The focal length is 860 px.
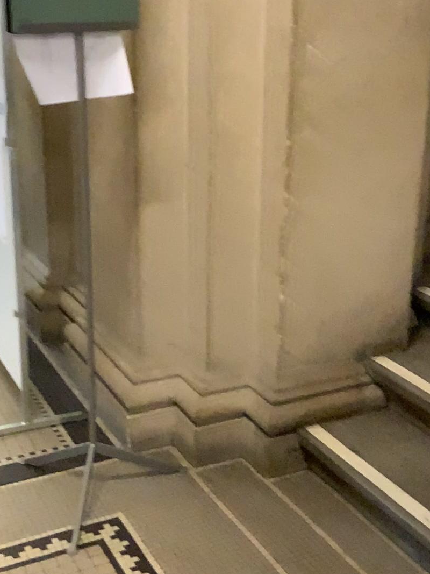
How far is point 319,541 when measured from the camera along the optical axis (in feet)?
8.24

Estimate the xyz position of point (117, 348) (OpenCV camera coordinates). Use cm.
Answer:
(-34, 21, 300)

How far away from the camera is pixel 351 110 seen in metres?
2.68

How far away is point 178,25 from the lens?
2.61 metres

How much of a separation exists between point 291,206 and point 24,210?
2.85 ft

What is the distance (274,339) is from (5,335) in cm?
100

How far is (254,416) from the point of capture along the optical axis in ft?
9.47

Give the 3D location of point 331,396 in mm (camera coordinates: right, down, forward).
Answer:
(392, 369, 2932)

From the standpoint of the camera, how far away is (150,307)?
9.61ft

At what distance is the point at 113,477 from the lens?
281cm

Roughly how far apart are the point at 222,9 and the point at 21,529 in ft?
5.45

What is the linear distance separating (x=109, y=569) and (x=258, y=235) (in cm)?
113

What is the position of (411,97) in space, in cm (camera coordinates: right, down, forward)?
(63, -61, 277)

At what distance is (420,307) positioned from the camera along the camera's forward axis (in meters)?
3.15

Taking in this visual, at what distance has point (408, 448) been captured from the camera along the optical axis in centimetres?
271

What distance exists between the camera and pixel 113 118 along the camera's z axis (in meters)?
2.71
